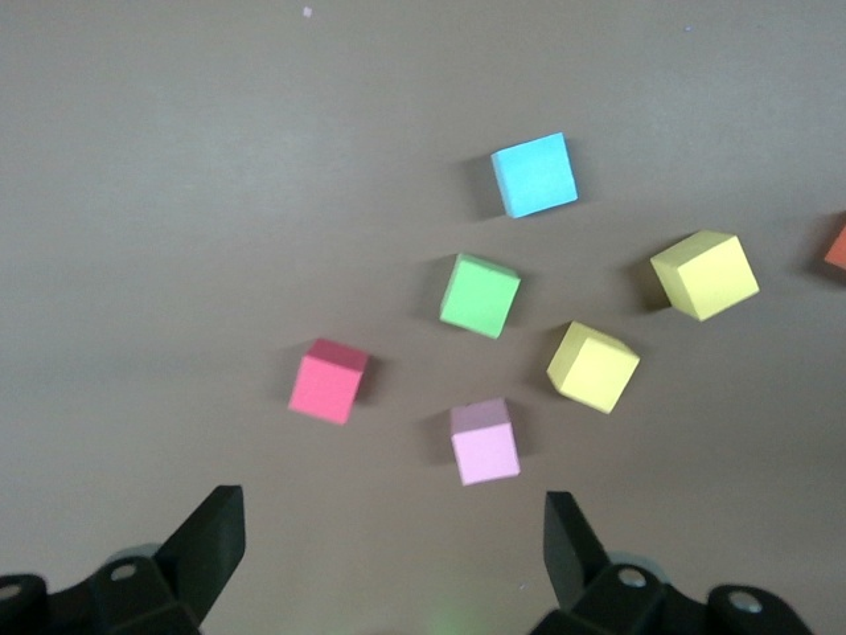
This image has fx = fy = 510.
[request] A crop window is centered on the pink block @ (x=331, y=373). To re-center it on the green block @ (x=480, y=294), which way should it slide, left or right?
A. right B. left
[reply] A.
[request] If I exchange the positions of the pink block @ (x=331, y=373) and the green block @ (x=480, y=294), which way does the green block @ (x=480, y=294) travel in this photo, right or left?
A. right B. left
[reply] B.
